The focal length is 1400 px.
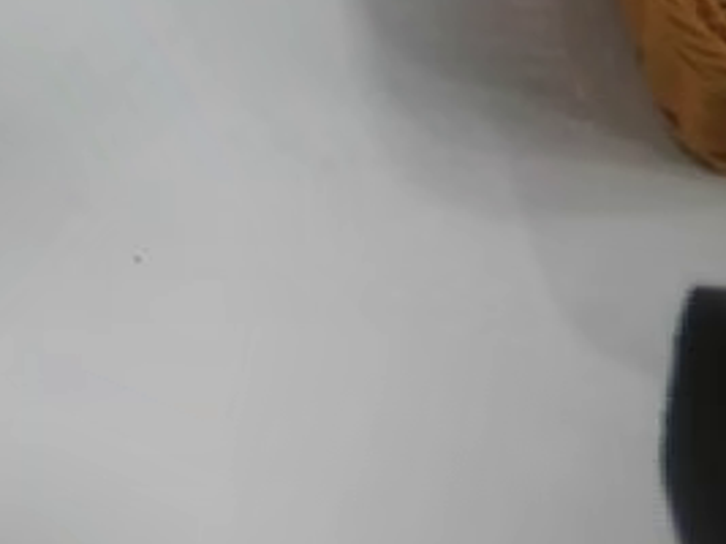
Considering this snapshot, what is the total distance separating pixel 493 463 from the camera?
402 mm

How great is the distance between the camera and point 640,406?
0.42 metres

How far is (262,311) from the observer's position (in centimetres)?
41.8

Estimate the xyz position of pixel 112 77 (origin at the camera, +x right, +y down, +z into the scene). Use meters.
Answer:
(-0.083, -0.064, 0.460)

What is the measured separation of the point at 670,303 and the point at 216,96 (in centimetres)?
15.6

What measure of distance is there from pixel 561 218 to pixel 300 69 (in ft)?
0.33

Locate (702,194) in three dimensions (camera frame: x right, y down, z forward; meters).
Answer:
(0.107, -0.025, 0.459)

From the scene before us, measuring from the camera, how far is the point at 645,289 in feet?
1.44

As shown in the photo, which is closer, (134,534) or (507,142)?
(134,534)

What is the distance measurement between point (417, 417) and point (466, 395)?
16mm

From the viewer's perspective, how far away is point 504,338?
42.3cm

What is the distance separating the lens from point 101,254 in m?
0.42

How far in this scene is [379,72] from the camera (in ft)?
1.55

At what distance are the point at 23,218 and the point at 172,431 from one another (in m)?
0.09

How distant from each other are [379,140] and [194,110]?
61mm

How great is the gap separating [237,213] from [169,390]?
0.06m

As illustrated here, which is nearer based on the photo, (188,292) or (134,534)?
(134,534)

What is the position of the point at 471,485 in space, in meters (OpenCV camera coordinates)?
(0.029, 0.057, 0.398)

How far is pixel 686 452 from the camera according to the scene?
0.415 feet

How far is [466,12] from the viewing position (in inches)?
19.36
